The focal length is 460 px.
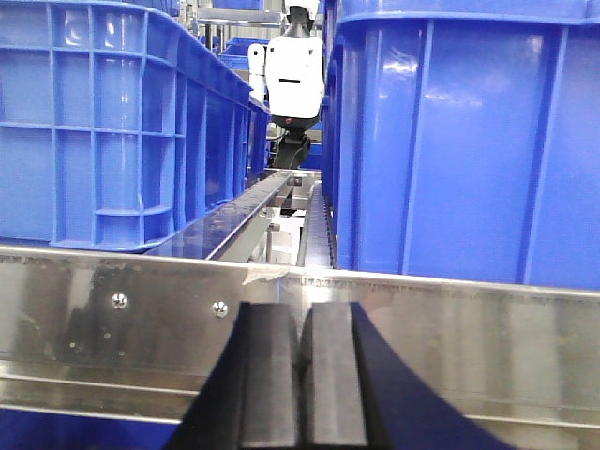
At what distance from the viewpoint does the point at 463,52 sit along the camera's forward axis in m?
0.237

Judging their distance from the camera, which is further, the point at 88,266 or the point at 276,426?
the point at 88,266

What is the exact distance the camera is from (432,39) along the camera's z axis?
23.4 centimetres

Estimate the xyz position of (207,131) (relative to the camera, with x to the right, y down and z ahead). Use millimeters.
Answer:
(-93, -79, 474)

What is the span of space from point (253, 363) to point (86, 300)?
20.3 centimetres

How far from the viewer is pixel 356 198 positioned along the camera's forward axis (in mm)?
268

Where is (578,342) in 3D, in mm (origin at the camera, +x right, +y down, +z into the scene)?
(145, 69, 242)

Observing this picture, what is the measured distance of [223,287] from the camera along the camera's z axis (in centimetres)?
25.3

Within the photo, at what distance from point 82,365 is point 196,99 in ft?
0.798

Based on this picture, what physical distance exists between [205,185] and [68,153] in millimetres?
172

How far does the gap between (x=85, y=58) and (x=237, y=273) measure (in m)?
0.169

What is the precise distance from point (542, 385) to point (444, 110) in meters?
0.151

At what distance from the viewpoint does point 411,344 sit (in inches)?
9.61

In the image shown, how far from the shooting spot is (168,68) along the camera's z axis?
334 millimetres

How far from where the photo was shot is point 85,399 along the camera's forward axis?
0.258 meters

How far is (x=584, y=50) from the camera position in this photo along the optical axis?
23.1 cm

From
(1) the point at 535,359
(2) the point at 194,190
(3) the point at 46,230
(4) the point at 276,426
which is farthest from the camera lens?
(2) the point at 194,190

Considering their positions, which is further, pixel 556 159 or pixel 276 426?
pixel 556 159

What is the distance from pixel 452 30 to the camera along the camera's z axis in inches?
9.14

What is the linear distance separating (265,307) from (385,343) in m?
0.027

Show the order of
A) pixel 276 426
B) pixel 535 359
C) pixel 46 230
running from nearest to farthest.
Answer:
pixel 276 426 < pixel 535 359 < pixel 46 230

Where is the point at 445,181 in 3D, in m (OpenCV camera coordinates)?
(0.079, -0.015, 0.252)
